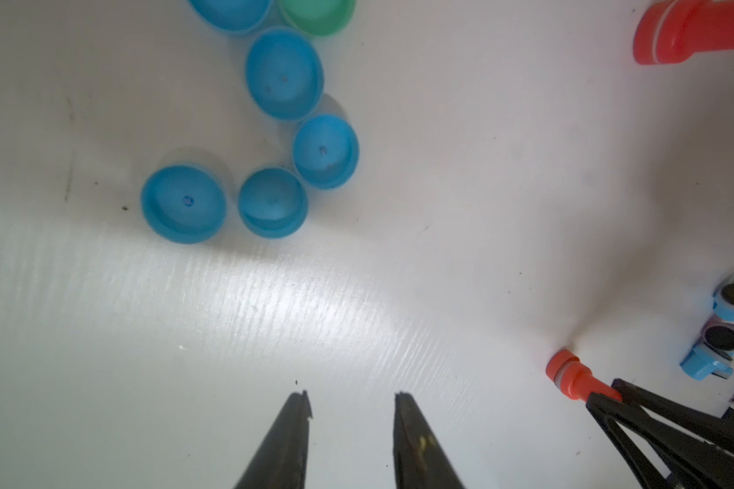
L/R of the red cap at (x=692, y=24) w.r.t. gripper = right
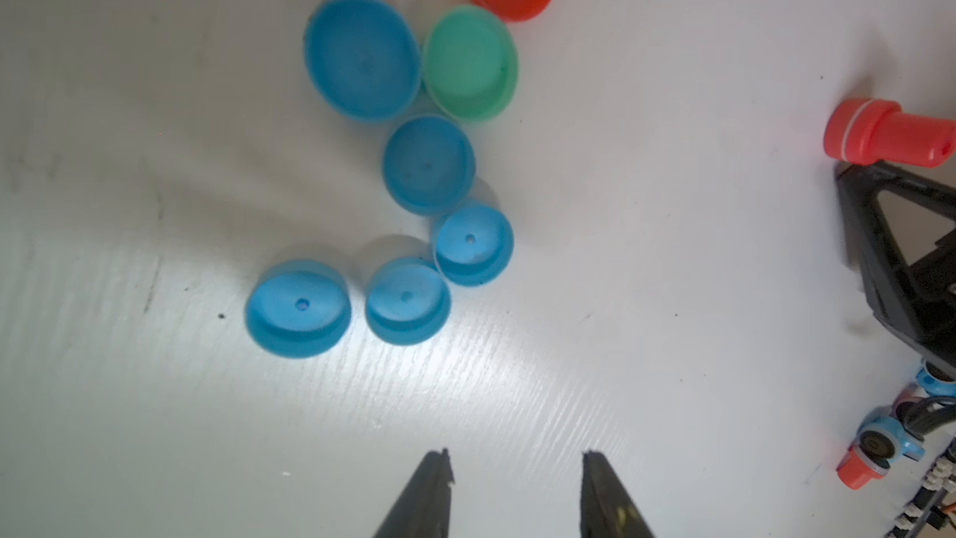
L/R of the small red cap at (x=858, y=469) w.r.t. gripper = right
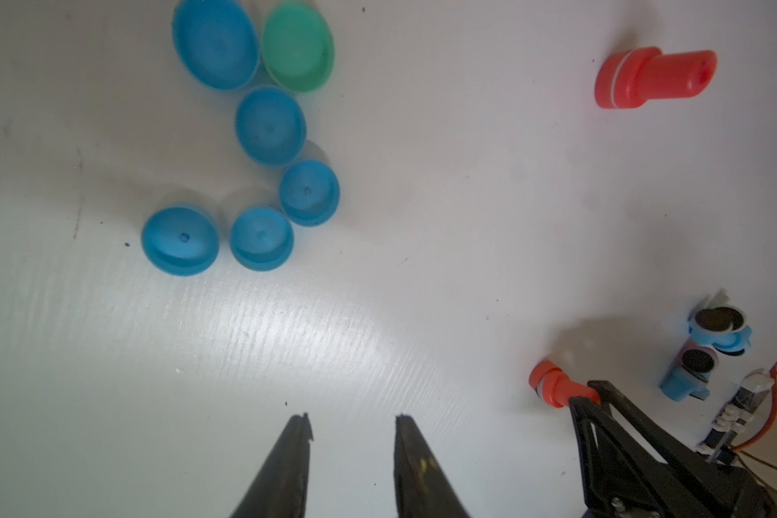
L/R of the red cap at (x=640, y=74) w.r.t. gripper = right
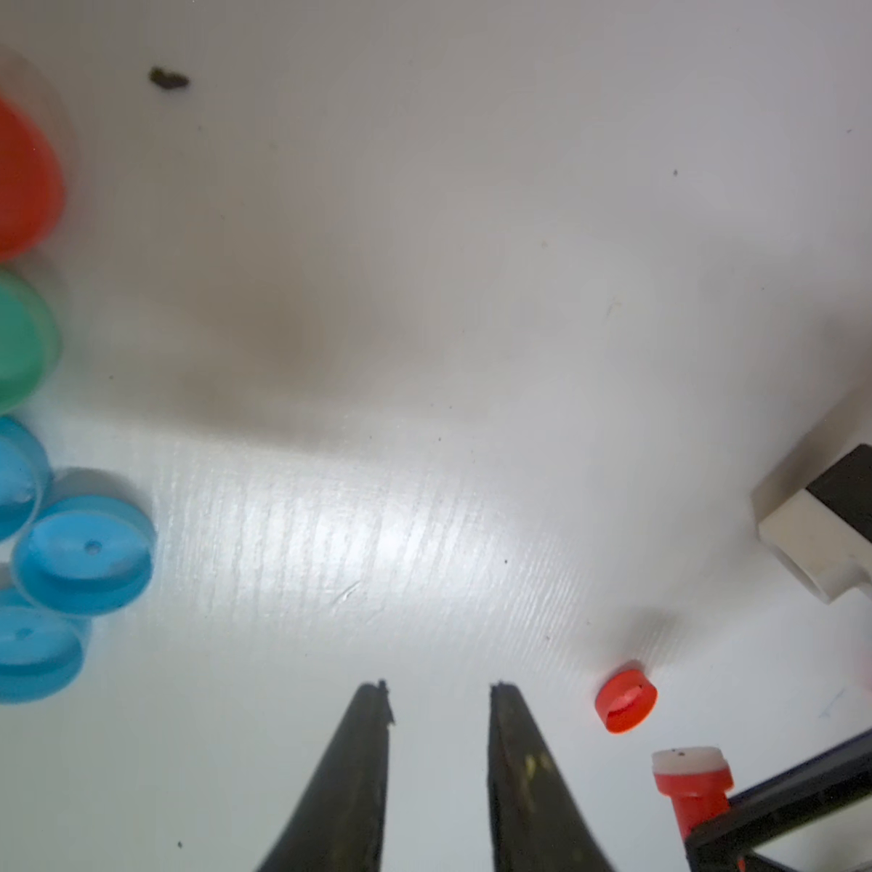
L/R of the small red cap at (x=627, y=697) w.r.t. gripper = right
